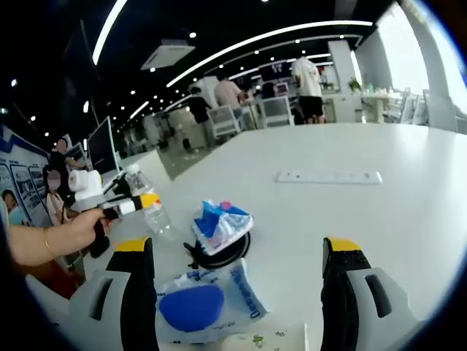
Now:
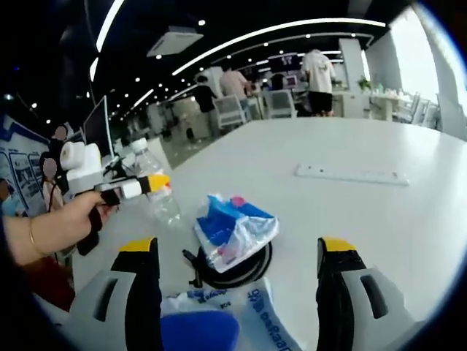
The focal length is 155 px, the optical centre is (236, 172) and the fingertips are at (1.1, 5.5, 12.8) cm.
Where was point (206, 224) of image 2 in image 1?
[201, 223]
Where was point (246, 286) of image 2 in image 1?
[229, 265]
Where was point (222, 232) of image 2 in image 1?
[212, 227]
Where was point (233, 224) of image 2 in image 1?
[217, 220]
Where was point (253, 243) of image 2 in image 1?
[233, 233]
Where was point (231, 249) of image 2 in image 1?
[217, 237]
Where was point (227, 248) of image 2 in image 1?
[214, 237]
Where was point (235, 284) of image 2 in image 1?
[222, 265]
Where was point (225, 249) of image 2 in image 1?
[212, 238]
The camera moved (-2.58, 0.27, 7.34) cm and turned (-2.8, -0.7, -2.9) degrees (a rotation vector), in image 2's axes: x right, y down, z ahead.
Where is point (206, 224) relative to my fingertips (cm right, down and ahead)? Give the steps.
Match in image 1: (201, 223)
Lens distortion: too large to triangulate
Depth ≈ 23.9 cm
Right of the camera ≈ -5.0 cm
Down from the camera ≈ 8.4 cm
Offset = (right, down, depth) − fingertips = (-5.0, 8.4, 23.9) − (1.1, 5.5, 12.8) = (-6.1, 2.9, 11.1) cm
Would closing now pinch that exact spot? no
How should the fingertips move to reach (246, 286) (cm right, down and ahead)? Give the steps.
Match in image 1: (229, 265)
Lens distortion: too large to triangulate
Depth ≈ 14.1 cm
Right of the camera ≈ 1.1 cm
Down from the camera ≈ 12.9 cm
Offset = (right, down, depth) − fingertips = (1.1, 12.9, 14.1) − (1.1, 5.5, 12.8) = (0.0, 7.4, 1.3) cm
Would closing now pinch that exact spot? no
